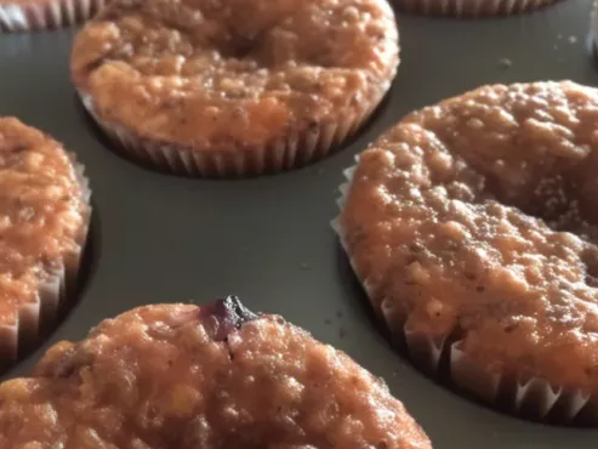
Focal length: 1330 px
<question>The dark blueberry seen at (226, 316) and the oatmeal muffin seen at (490, 244): distance? Report lengths in cm.</question>
<answer>5.3 centimetres</answer>
<question>i need the depth for the oatmeal muffin seen at (490, 244)
Report lengths in cm.</question>
<answer>24.0 centimetres</answer>
<question>What's the distance from my viewpoint to the dark blueberry? Report lengths in cm.</question>
<answer>22.1 centimetres</answer>
